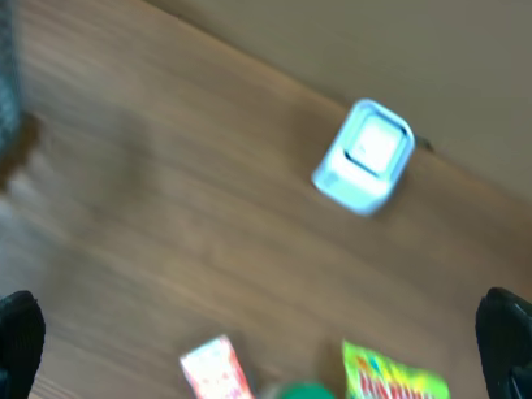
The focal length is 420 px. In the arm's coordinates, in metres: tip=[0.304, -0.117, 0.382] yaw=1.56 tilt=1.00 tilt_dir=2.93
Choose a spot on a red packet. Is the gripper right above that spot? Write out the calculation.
Red packet: at (213, 372)
Spot straight below the gripper: (143, 382)
Gap right in the image ≈ 0.066 m
Gap up in the image ≈ 0.010 m
Image right, in the arm's axes = (cos(yaw), sin(yaw)) = (cos(1.56), sin(1.56)) = (0.011, 1.000)
Image up, in the arm's axes = (-sin(yaw), cos(yaw)) = (-1.000, 0.011)
Move = gap right × image right + gap up × image up = 0.066 × (0.011, 1.000) + 0.010 × (-1.000, 0.011) = (-0.009, 0.066) m
Target = tip + move = (0.304, -0.117) + (-0.009, 0.066) = (0.295, -0.051) m
Distance to move = √((-0.009)² + 0.066²) = 0.067 m
Lined up (within 0.02 m)? 0.067 ≥ 0.02, so no
